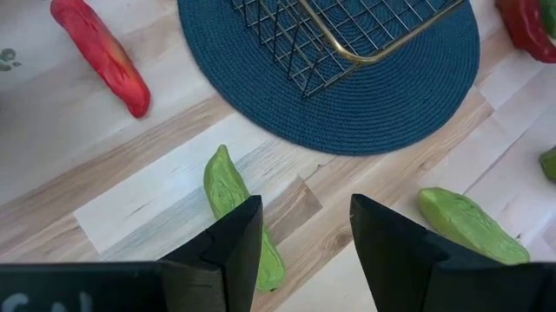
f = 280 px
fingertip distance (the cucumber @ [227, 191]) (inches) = 5
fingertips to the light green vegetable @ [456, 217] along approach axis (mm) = 137
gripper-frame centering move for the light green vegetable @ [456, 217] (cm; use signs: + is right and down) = (16, 9)
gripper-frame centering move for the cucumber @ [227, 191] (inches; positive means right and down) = (-2, 2)
